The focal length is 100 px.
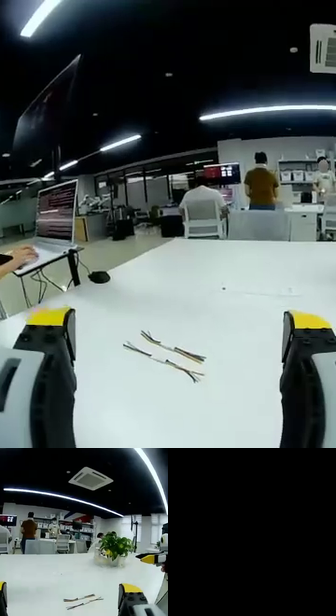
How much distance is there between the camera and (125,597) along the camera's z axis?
0.074 metres

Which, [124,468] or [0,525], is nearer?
[0,525]

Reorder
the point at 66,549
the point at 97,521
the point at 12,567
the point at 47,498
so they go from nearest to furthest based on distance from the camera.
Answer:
the point at 12,567 < the point at 66,549 < the point at 47,498 < the point at 97,521

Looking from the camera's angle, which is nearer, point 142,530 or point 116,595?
point 116,595

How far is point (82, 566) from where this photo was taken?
0.861 meters

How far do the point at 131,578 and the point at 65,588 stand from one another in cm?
50.1

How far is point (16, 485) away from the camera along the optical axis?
2.724 meters

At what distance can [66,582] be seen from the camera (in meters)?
0.511

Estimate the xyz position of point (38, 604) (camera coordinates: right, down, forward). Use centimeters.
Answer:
(-16.5, 28.4, 27.6)

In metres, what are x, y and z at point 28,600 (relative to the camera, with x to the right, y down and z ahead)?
(-0.213, 0.281, 0.275)

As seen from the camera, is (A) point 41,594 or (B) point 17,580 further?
(B) point 17,580

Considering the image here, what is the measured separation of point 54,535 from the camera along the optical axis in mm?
4480

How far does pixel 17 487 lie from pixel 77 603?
415.0 cm

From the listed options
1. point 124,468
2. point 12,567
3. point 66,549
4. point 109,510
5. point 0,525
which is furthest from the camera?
point 109,510

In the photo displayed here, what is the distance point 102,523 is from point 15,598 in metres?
5.968

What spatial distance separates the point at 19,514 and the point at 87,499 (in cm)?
372.2

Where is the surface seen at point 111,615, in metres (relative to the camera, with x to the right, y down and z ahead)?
(0.124, 0.306, 0.262)

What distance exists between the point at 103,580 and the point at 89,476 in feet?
8.450

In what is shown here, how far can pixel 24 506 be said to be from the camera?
464.7 cm

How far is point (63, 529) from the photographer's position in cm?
567.1

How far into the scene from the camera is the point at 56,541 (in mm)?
3113

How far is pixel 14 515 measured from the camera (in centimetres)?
264.8

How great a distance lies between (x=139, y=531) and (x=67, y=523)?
4.286 metres
